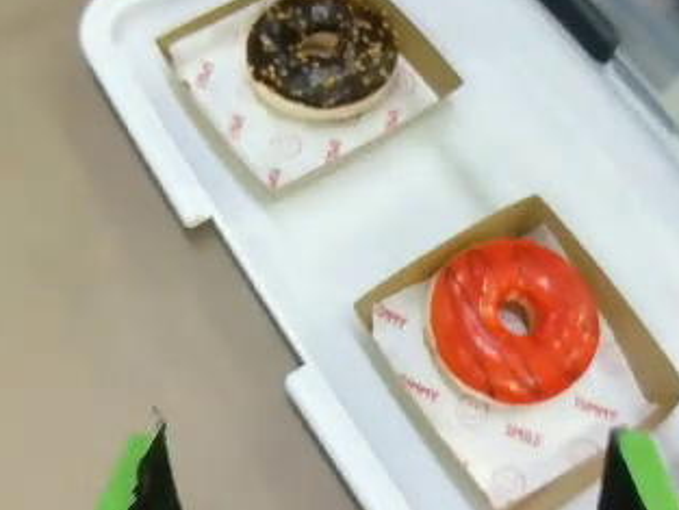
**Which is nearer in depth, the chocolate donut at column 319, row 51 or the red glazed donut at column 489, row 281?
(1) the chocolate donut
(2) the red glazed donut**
(2)

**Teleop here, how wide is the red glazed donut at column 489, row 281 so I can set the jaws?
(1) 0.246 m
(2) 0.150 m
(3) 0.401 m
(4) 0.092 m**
(4)

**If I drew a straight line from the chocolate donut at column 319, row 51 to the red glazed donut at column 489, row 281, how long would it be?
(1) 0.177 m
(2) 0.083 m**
(1)

